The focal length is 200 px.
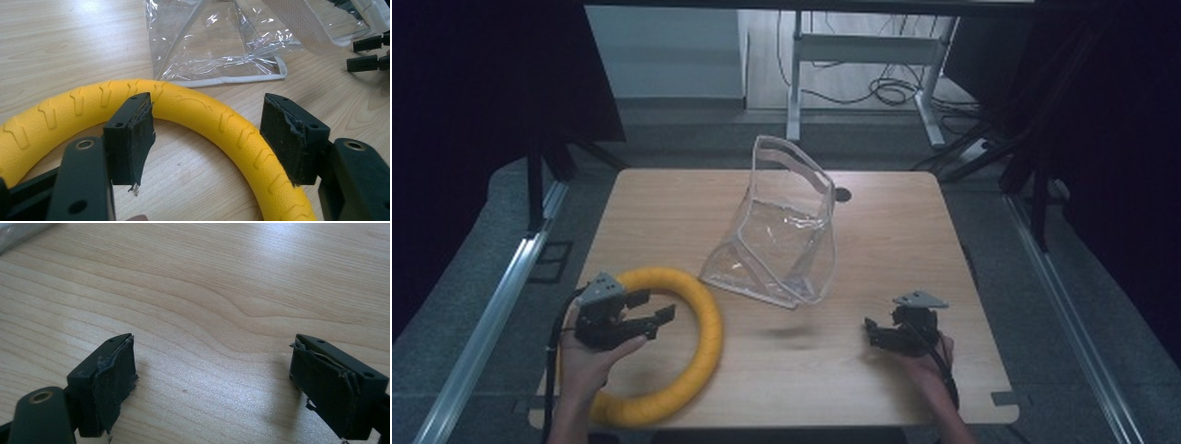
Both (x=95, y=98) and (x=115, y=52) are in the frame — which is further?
(x=115, y=52)

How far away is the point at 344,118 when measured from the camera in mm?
288

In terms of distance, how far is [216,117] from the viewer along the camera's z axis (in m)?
0.20

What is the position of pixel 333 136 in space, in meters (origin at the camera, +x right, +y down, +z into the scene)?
(0.184, 0.035, 0.263)

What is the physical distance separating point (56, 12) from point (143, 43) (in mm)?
147

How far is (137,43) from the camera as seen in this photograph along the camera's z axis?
301 mm

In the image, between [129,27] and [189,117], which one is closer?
[189,117]

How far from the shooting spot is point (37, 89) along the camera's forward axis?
0.23m

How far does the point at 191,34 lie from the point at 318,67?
0.754 ft

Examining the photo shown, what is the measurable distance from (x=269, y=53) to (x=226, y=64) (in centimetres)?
8.6

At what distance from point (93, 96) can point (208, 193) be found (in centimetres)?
14.7

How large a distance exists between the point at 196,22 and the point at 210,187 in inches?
11.31

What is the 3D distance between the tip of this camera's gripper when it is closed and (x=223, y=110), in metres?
0.10

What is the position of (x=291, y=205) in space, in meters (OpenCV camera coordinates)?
(0.077, 0.076, 0.159)

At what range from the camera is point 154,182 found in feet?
0.62

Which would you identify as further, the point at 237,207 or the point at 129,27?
the point at 129,27

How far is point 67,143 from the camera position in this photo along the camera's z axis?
0.20 meters

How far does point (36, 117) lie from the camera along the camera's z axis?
0.568 ft

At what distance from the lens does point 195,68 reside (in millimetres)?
290

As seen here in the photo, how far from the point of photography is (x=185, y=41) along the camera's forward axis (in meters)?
0.32

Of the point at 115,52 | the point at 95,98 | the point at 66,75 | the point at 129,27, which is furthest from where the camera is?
the point at 129,27

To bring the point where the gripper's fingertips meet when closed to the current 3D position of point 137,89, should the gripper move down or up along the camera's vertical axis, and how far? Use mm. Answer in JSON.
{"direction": "up", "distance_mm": 25}

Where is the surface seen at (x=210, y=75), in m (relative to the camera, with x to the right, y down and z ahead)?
(0.022, -0.051, 0.287)

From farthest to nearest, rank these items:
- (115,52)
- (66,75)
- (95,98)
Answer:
(115,52)
(66,75)
(95,98)

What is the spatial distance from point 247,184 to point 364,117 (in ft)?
0.75

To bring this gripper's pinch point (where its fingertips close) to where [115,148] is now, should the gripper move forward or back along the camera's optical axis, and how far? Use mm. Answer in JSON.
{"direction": "back", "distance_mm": 37}

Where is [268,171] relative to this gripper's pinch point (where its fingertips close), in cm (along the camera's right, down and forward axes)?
(5.5, 5.2, 6.5)
